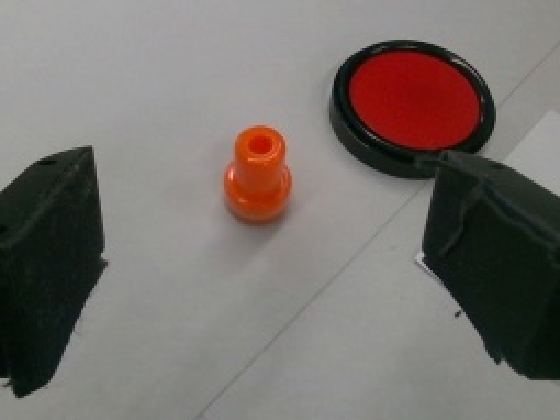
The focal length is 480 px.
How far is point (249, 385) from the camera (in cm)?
15.9
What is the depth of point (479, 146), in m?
0.193
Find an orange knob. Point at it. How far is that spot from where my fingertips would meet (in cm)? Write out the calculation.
Where the fingertips would meet: pixel (253, 203), depth: about 10.8 cm
Orange knob: pixel (258, 183), depth: about 17.0 cm
Forward = object depth - fingertip depth = 17.0 - 10.8 = 6.2 cm
Right of the fingertips: about 0.4 cm
Down from the fingertips: about -1.0 cm
Total distance = sqrt(forward^2 + right^2 + down^2) = sqrt(6.2^2 + 0.4^2 + (-1.0)^2) = 6.3 cm
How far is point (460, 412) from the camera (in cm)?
15.6
